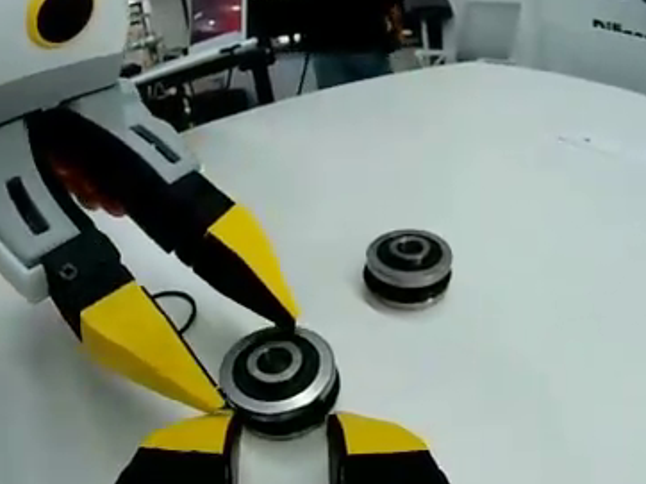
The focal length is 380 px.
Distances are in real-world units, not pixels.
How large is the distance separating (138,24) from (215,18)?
442.5 centimetres

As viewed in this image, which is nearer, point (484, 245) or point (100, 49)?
point (100, 49)

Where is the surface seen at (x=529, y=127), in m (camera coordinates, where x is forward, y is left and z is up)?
(0.394, -0.253, 0.133)

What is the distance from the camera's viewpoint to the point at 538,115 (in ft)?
1.466

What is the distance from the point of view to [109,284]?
0.096 metres

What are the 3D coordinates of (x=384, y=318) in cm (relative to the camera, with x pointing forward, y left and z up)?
(16.8, -2.8, -3.5)

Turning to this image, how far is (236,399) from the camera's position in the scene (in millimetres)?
116

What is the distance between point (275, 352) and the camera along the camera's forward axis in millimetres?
131

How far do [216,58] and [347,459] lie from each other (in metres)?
0.617

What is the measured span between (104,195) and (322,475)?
0.479ft

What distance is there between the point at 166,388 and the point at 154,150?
8.9 centimetres

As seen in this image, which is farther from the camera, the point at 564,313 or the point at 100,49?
the point at 564,313

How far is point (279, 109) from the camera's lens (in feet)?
1.923

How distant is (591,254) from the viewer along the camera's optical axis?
0.607 ft

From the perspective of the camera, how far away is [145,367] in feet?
0.305

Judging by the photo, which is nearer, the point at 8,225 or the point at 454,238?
the point at 8,225

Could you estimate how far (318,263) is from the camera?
8.26 inches

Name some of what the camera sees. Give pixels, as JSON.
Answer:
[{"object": "black rubber ring", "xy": [281, 379]}]
